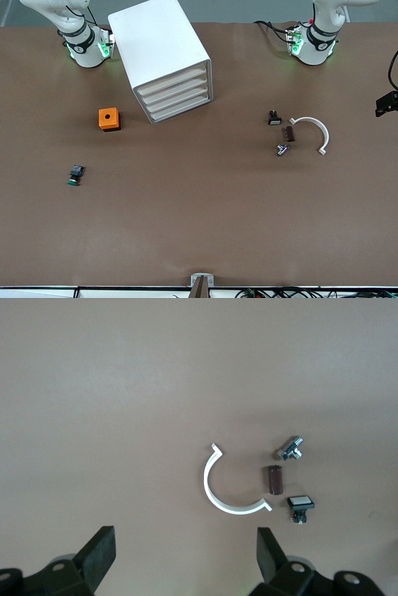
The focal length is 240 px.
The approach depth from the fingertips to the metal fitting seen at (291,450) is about 352 millimetres.
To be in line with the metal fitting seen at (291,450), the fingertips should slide 202 millimetres right.
